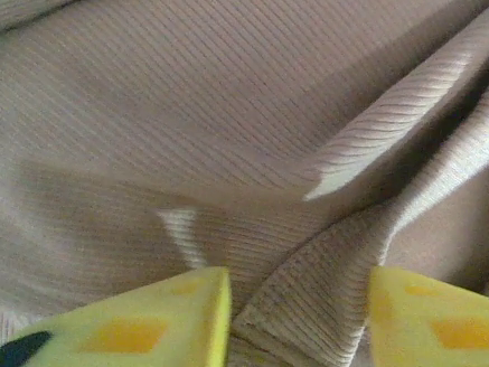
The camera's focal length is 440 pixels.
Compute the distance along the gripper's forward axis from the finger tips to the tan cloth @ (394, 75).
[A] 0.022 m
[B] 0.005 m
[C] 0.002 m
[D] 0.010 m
A
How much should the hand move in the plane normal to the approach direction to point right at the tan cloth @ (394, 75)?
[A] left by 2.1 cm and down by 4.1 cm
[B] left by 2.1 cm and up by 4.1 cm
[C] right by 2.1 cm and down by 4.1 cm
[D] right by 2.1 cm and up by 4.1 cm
D
